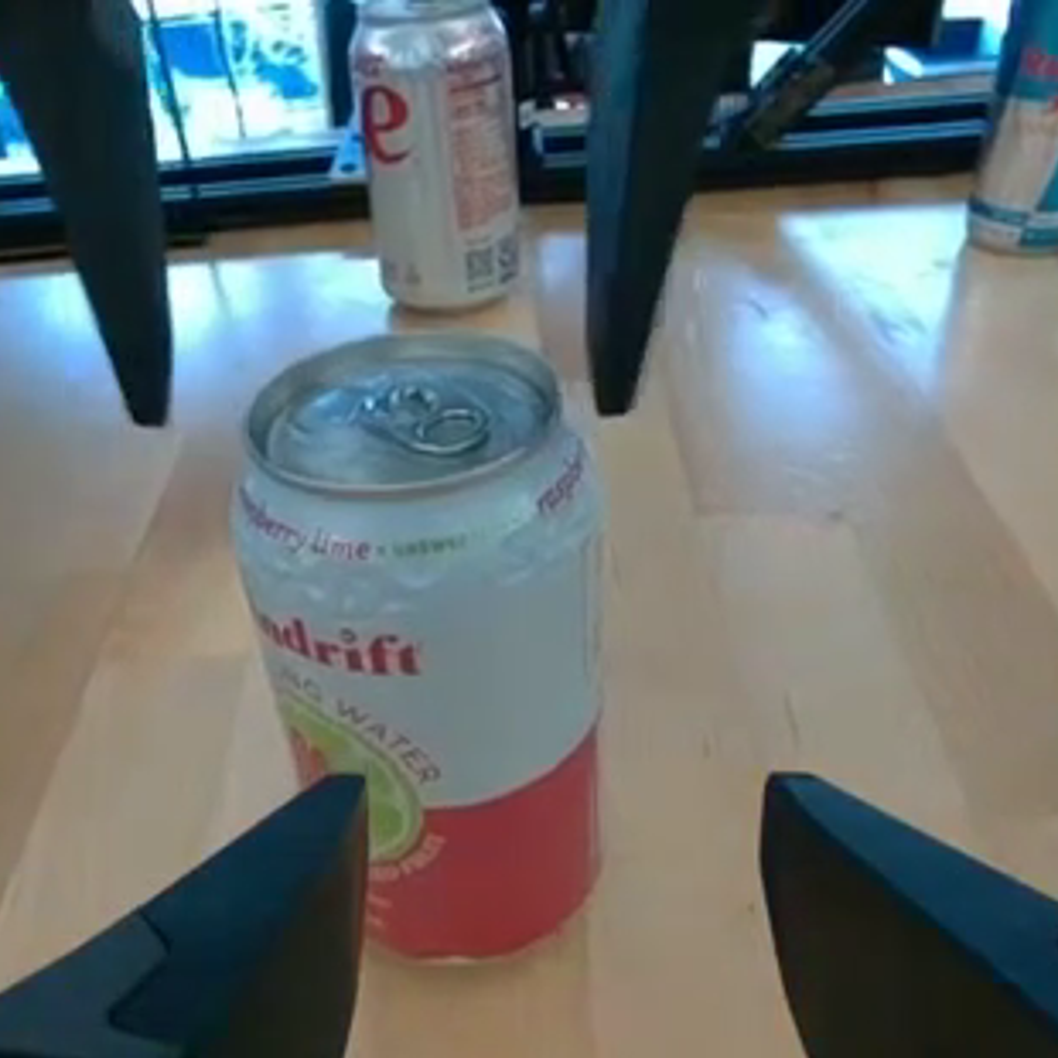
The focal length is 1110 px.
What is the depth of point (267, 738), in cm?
29.9
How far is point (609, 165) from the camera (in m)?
0.16
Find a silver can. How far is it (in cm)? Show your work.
Pixel: (428, 49)
Opposite edges: (367, 157), (513, 150)
Apparent size = sqrt((513 - 367)**2 + (157 - 150)**2) = 146 px
Actual size ~ 6.1 cm
Depth = focal length * actual size / apparent size = 1110 * 6.1 / 146 = 46.4 cm
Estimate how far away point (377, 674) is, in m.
0.18
